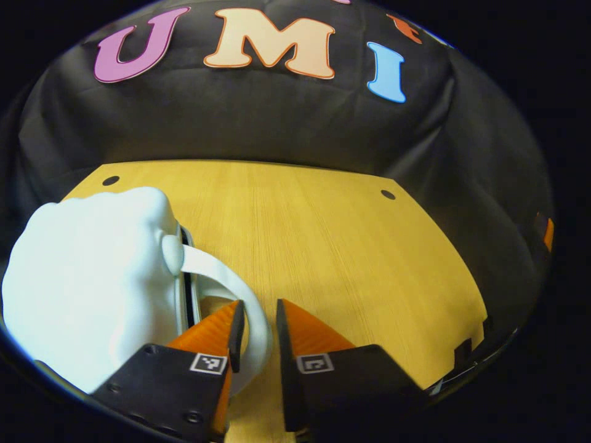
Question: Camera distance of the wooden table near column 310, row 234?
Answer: 13.1 inches.

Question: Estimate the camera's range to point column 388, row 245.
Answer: 14.3 inches.

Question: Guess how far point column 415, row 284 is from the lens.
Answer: 11.5 inches.

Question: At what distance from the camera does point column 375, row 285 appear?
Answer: 10.8 inches.

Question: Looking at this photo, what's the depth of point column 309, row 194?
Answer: 17.5 inches.

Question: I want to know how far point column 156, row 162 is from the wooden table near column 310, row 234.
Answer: 18.6 inches.

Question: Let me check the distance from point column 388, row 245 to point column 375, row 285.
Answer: 4.8 inches.

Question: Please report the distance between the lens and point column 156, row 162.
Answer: 16.8 inches.

